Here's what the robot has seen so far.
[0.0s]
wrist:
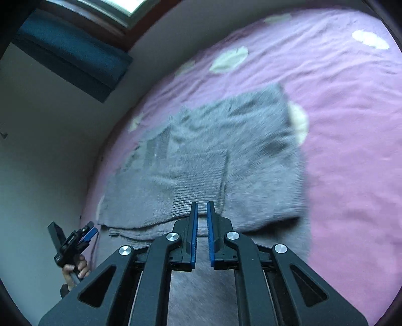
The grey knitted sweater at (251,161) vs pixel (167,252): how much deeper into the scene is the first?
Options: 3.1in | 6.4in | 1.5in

3.1in

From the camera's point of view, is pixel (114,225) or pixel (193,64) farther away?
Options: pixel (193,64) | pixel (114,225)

pixel (193,64)

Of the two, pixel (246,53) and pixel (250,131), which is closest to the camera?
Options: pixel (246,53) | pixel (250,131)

pixel (250,131)

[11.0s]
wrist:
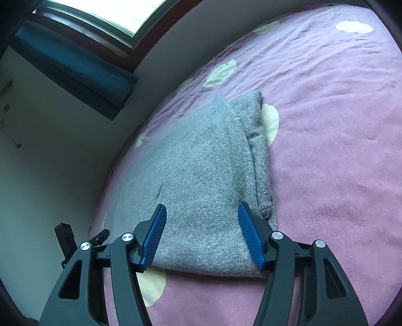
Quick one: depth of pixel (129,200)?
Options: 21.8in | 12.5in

12.5in

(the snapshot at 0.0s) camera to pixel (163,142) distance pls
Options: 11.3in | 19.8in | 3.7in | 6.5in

11.3in

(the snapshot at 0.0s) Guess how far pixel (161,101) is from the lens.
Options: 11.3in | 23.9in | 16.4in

16.4in

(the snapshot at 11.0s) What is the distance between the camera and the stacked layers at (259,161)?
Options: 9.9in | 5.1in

5.1in

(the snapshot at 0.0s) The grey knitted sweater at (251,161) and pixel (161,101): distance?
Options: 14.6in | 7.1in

14.6in

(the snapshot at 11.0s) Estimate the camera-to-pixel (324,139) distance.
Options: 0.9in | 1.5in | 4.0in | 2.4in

4.0in

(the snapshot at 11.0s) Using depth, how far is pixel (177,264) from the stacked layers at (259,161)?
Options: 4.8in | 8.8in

4.8in

